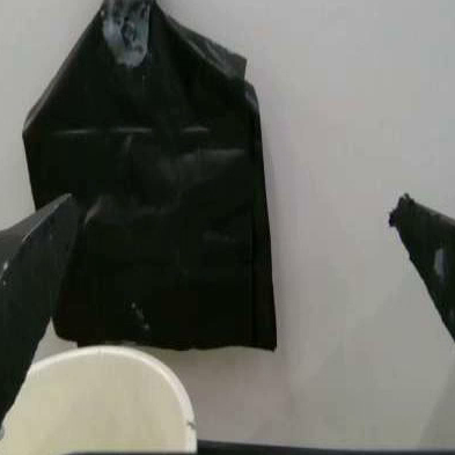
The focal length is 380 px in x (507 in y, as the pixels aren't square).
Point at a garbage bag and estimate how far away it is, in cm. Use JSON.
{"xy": [142, 129], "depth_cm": 48.8}
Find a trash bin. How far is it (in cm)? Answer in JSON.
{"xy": [94, 400], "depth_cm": 46.2}
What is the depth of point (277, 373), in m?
0.569
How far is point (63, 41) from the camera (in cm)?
52.3
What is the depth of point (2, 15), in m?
0.533
